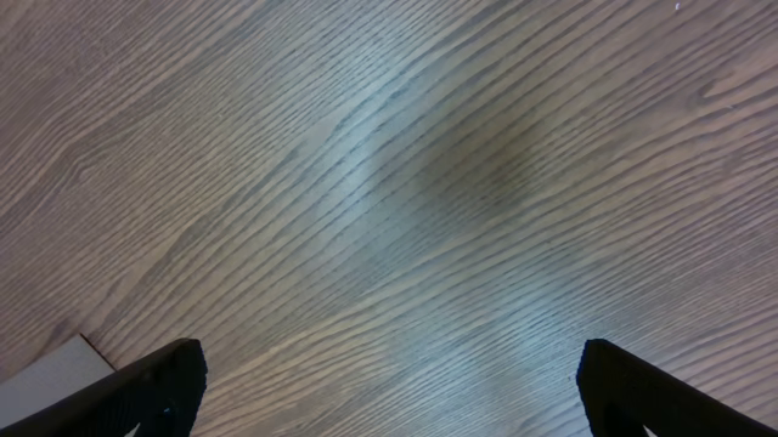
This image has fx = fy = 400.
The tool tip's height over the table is 19.7 cm.
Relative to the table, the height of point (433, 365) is 0.0 cm.
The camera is 27.9 cm above the table.
